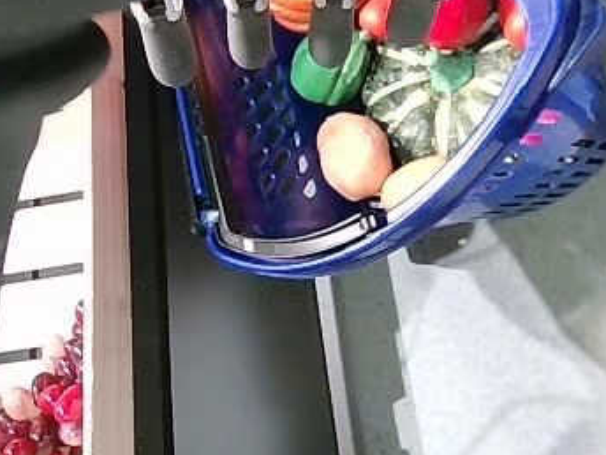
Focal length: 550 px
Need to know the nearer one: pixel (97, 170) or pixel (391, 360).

pixel (97, 170)

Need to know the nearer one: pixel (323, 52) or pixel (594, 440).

pixel (323, 52)

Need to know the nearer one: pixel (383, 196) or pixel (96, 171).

pixel (96, 171)

